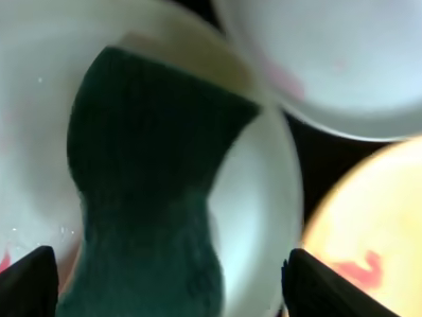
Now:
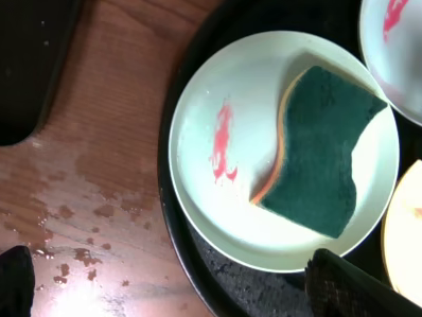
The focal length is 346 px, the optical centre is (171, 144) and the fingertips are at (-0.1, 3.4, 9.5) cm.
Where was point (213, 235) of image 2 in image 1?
out of view
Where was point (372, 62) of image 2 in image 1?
[236, 29]
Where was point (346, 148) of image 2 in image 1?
[193, 198]
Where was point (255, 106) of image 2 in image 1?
[35, 135]
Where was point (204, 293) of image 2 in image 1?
out of view
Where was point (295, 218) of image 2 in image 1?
out of view
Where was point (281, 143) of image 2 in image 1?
[81, 206]
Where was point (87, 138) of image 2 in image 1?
out of view
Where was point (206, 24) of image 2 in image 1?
out of view
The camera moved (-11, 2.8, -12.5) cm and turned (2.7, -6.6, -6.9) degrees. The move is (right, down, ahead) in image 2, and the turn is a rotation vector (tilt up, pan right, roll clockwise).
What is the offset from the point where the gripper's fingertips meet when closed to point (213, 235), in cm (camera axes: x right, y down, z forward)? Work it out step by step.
Match in image 1: out of view, so can't triangulate
Depth ≈ 26.8 cm
Right of the camera = (x - centre x) × depth / focal length = (213 - 171) × 26.8 / 346 = 3.3 cm
Down from the camera = (y - centre y) × depth / focal length = (235 - 144) × 26.8 / 346 = 7.0 cm
Offset = (right, down, depth) - fingertips = (3.3, 7.0, 26.8) - (-0.1, 3.4, 9.5) = (3.4, 3.6, 17.3) cm
Between the fingers? no
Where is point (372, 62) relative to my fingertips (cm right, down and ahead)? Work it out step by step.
Match in image 1: (236, 29)
Lens distortion: small
With the camera's turn undone = (236, 29) rotated by (-2.7, 6.6, 6.9) degrees = (290, 55)
Parallax in x = 290 - 372 = -82 px
Pixels from centre = 290 - 171 = 119 px
Depth = (focal length × move right - pixels from centre × move ahead) / parallax = (346 × (-11) - 119 × (-12.5)) / (-82) = (-3806 - (-1487.5)) / (-82) = -2318.5 / (-82) = 28.3 cm
Right of the camera ≈ 16.6 cm
Down from the camera ≈ -6.8 cm
Offset = (right, down, depth) - fingertips = (16.6, -6.8, 28.3) - (-0.1, 3.4, 9.5) = (16.7, -10.2, 18.8) cm
Between the fingers? no
